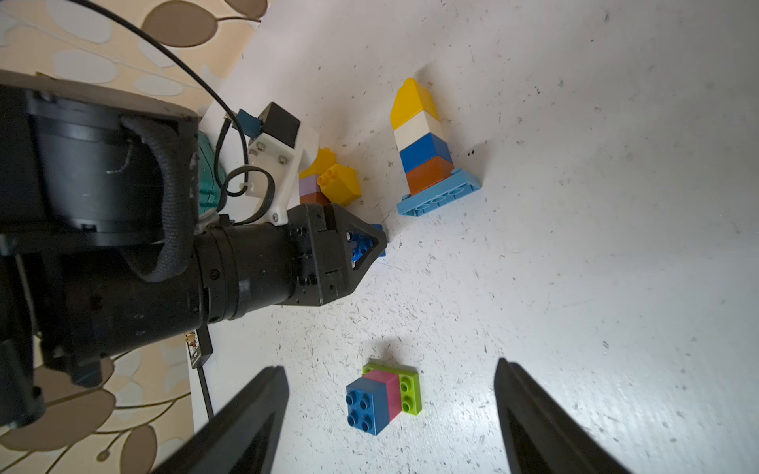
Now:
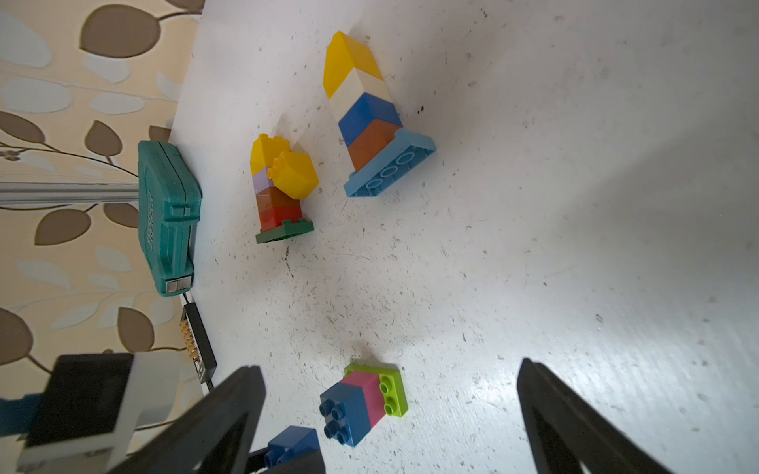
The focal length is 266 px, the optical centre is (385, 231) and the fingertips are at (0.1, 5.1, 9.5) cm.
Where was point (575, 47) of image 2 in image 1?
[608, 133]
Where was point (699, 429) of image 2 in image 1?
[676, 440]
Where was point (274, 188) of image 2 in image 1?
[320, 193]
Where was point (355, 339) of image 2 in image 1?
[376, 341]
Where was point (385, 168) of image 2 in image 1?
[438, 196]
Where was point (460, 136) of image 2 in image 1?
[504, 181]
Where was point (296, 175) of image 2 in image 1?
[345, 187]
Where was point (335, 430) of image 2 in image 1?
[359, 419]
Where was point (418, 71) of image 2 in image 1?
[473, 121]
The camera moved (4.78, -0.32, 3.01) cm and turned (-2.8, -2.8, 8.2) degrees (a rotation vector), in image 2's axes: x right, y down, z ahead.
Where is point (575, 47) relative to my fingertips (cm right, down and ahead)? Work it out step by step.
Match in image 1: (608, 133)
Lens distortion: small
With the camera's turn undone = (608, 133) rotated by (2.8, 2.8, -8.2) degrees = (618, 79)
Disparity in x = 618 - 575 = 43 px
Pixels from centre = 618 - 385 = 233 px
Depth = (focal length * move right - pixels from centre * move ahead) / disparity = (266 * 4.78 - 233 * 3.01) / 43 = (1271.48 - 701.33) / 43 = 570.15 / 43 = 13.3 cm
Right of the camera ~ 9.5 cm
Down from the camera ~ -8.6 cm
From the fingertips = (right, down, depth) - fingertips = (9.5, -8.6, 13.3) - (0.1, 5.1, 9.5) = (9.4, -13.7, 3.8) cm
Is that point where the fingertips would close? no
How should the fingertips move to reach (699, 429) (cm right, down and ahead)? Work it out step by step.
Match in image 1: (676, 440)
Lens distortion: small, but non-square pixels can throw off triangulation
Depth by eye ~ 11.8 cm
Right of the camera ~ 14.0 cm
Down from the camera ~ 8.3 cm
From the fingertips = (right, down, depth) - fingertips = (14.0, 8.3, 11.8) - (0.1, 5.1, 9.5) = (13.9, 3.2, 2.3) cm
Is that point where the fingertips would close? no
